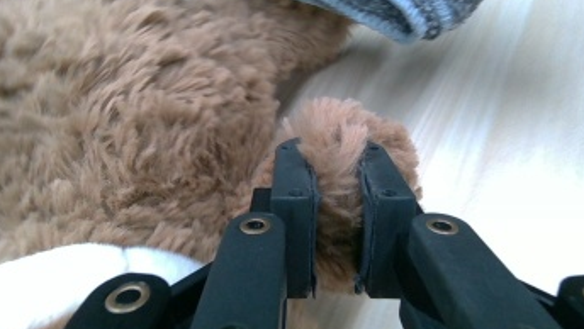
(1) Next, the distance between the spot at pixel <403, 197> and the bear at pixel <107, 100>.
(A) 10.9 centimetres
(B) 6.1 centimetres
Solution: A
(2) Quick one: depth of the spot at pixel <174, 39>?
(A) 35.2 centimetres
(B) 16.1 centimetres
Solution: B
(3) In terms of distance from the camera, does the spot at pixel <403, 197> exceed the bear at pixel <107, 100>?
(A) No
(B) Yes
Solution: A
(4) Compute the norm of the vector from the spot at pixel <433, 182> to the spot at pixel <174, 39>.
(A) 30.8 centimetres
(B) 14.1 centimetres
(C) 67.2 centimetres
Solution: B
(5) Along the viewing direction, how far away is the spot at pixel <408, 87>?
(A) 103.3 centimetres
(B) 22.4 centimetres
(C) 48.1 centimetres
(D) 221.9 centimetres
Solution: B
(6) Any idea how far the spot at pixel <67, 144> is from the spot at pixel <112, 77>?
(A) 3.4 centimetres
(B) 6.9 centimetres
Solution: A
